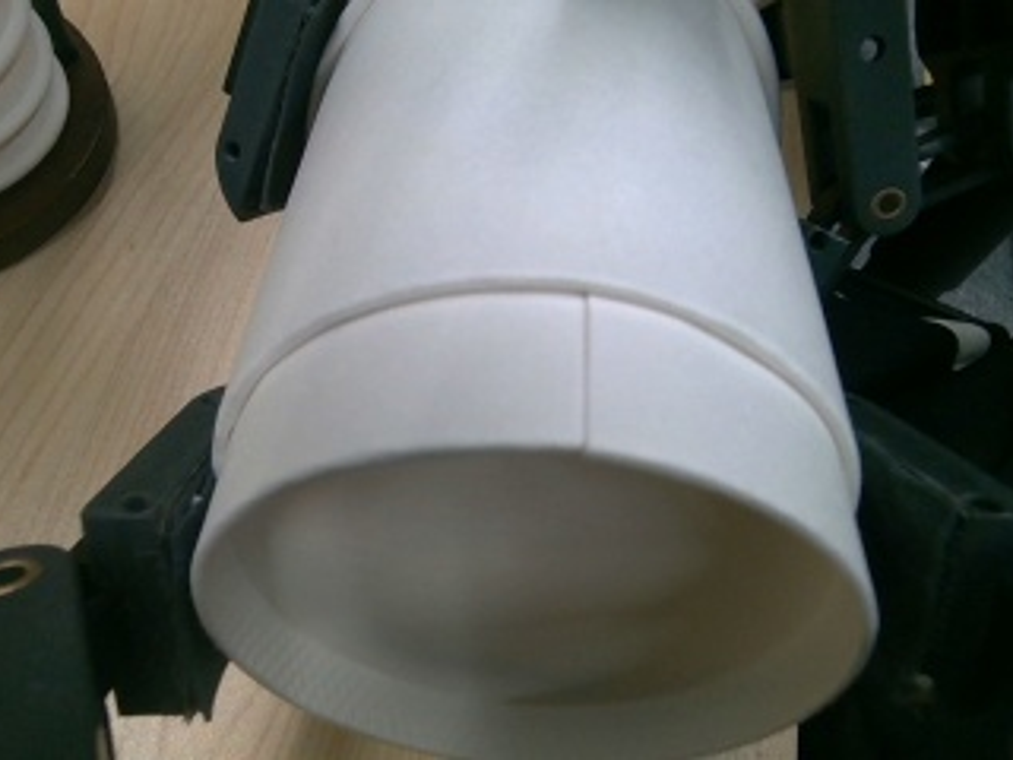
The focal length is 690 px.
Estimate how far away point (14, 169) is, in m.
0.169
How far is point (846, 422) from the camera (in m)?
0.064
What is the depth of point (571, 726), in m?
0.085
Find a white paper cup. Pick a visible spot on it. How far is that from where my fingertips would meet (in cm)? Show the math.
Where the fingertips would meet: at (505, 425), depth ≈ 11.4 cm
White paper cup: at (533, 562), depth ≈ 7.2 cm
Ahead = object depth − fingertip depth = 7.2 − 11.4 = -4.2 cm
Right of the fingertips ≈ -0.1 cm
Down from the fingertips ≈ 1.2 cm
Straight-line distance = √(ahead² + right² + down²) = √((-4.2)² + (-0.1)² + 1.2²) = 4.4 cm
